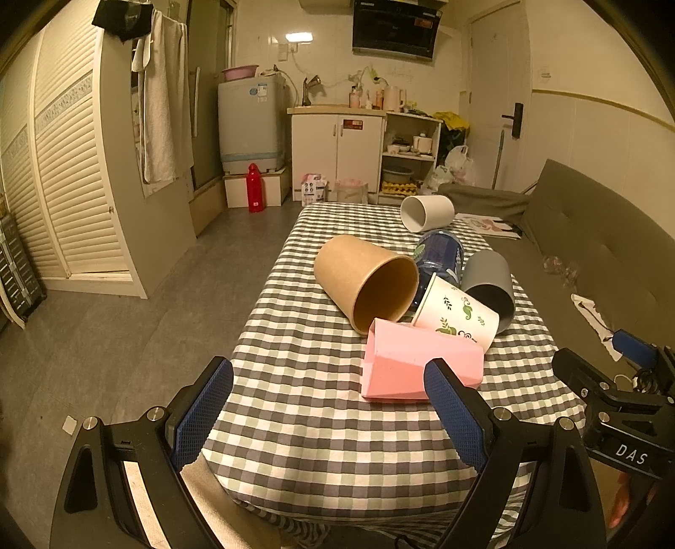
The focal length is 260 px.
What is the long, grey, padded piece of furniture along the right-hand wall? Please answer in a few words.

A grey sofa

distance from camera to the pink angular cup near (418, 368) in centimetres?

The distance between the lens and the pink angular cup near (418, 368) is 17.3 cm.

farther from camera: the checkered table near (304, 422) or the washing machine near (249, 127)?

Measured from the camera, the farther of the checkered table near (304, 422) and the washing machine near (249, 127) is the washing machine.

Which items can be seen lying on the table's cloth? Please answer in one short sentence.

Several cylindrical and angular containers in tan, white, blue, grey and pink lie on the cloth.

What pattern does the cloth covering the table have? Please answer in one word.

Checked

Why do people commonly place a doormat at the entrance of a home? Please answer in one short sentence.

A doormat allows people to wipe dirt and moisture from their shoes before entering.

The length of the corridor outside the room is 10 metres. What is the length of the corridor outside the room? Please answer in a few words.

10 metres

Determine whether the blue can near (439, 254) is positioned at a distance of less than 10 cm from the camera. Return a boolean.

false

